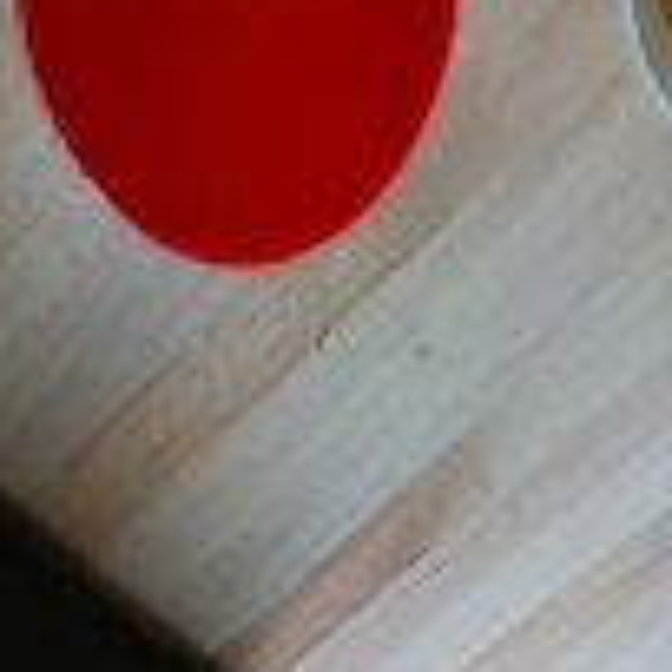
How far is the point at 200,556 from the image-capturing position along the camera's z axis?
330 mm

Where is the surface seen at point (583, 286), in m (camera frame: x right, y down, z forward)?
(0.091, -0.014, 0.299)

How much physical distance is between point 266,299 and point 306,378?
32mm

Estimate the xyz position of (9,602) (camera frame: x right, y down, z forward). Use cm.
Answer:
(-10.5, 6.4, 26.8)

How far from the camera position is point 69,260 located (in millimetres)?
252

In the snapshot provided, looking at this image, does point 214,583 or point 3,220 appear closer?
point 3,220

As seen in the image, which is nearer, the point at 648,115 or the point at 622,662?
the point at 648,115

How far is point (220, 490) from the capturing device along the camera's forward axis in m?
0.314

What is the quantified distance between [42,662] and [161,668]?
0.210ft

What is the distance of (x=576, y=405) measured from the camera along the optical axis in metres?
0.329

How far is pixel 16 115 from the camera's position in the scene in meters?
0.227

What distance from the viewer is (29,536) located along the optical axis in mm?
290

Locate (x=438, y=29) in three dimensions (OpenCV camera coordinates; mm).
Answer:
(20, -44, 156)

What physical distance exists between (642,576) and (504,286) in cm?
16.9

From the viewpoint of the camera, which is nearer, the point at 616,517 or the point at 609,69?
the point at 609,69

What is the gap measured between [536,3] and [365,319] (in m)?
0.097

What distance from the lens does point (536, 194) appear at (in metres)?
0.275

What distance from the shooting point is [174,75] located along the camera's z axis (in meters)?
0.165

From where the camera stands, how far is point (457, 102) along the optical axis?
0.253m

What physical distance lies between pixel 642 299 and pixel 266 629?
0.189 meters

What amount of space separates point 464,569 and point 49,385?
19.2 cm
